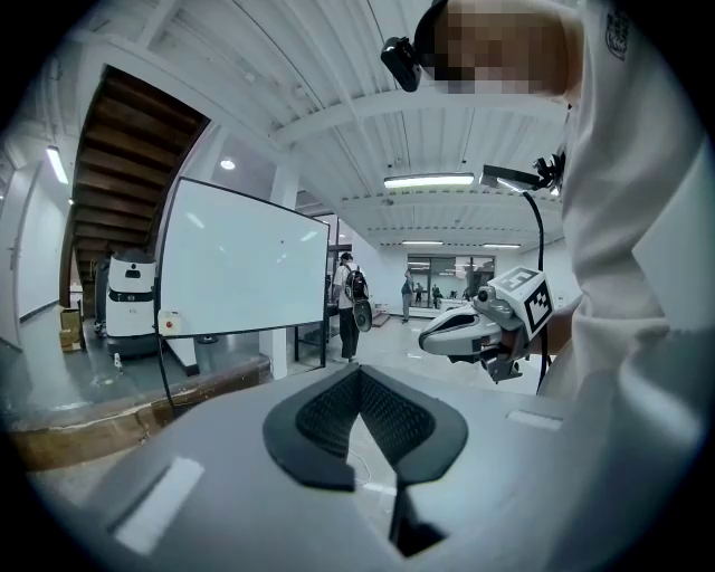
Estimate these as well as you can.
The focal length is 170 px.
Estimate the camera's range to the surface at <385, 255>. (in m)
4.79 m
Estimate the camera's range to the surface at <318, 362>. (in m)
2.28 m
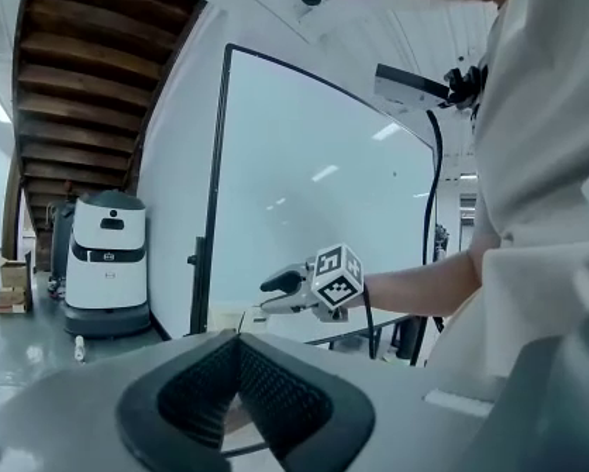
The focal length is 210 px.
Estimate the camera's range to the surface at <97, 243>. (in m)
1.01 m
Estimate the camera's range to the surface at <140, 237>. (in m)
1.28 m
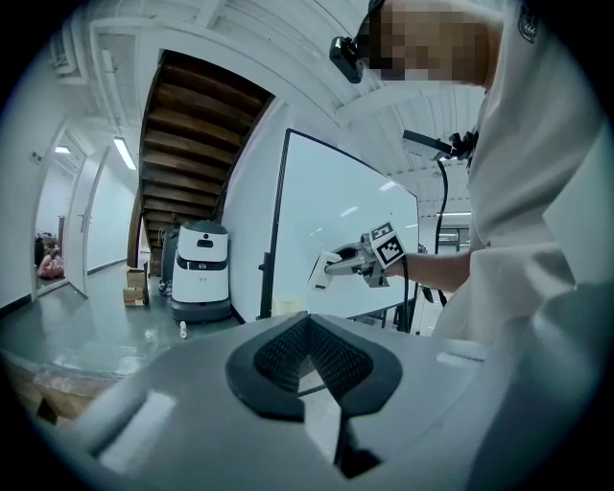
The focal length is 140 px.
Estimate the camera's range to the surface at <233, 205>. (in m)
1.90 m
Estimate the camera's range to the surface at <424, 238>. (in m)
3.53 m
